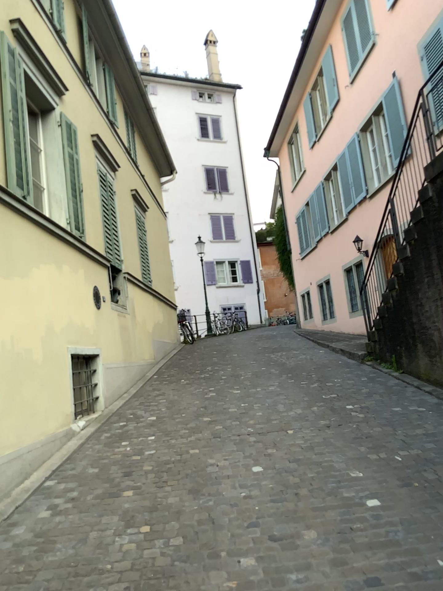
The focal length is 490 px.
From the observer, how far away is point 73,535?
3.10m

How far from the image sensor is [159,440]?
4938mm

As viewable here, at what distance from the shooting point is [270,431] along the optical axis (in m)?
4.93

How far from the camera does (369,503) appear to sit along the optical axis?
128 inches

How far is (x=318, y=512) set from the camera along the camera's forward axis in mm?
3166

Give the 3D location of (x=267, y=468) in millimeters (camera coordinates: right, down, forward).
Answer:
(370, 1430, 3984)

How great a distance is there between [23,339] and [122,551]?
2.31m

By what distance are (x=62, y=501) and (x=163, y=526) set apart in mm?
968

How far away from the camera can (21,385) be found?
14.2ft

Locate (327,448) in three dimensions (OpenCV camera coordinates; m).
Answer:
(0.94, 1.37, 4.34)

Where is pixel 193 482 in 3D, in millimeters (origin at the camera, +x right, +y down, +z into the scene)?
(-224, 1477, 3814)

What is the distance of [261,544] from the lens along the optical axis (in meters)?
2.83

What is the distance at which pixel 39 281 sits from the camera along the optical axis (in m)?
4.98

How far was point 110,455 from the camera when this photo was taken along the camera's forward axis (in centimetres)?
460
